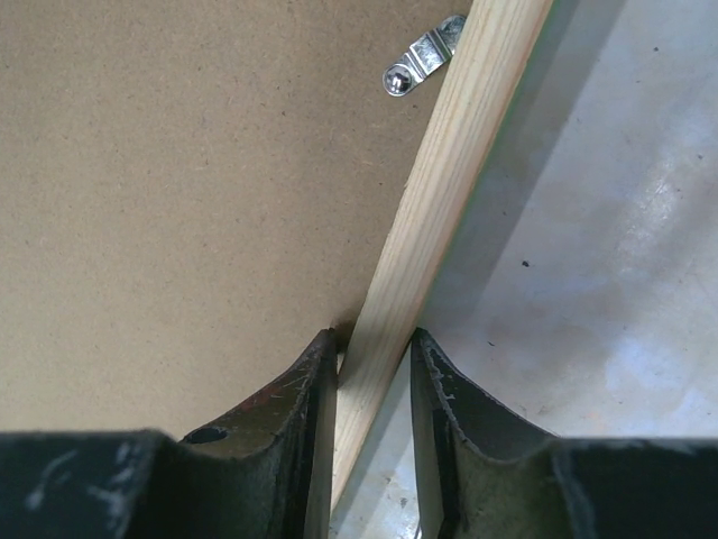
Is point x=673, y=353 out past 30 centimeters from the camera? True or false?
false

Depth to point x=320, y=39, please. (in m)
Approximately 0.120 meters.

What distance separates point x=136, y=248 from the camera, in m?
Roughly 0.168 meters from the viewpoint.

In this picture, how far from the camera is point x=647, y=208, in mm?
Maybe 114 millimeters.

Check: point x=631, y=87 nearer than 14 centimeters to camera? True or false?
true

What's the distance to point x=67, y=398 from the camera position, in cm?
Somewhere near 21.7 centimeters.

